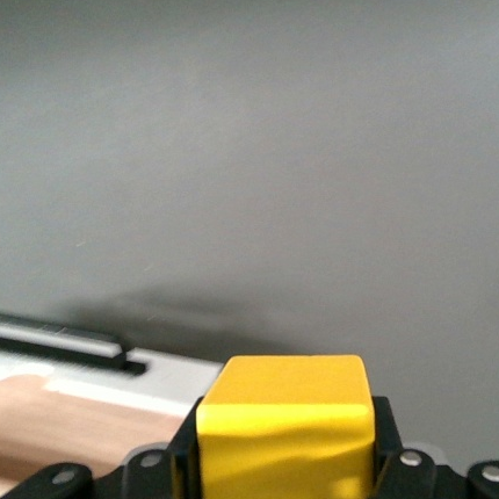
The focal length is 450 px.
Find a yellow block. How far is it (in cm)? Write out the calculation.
Location: (284, 422)
Edges: (200, 449), (371, 449)
Apparent size = 371 - 200 = 171 px
Physical size ≈ 4.5 cm
Depth = focal length × physical size / apparent size = 450 × 4.5 / 171 = 11.8 cm
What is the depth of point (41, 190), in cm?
54.7
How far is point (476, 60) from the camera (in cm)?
44.8
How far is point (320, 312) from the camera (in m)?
0.547
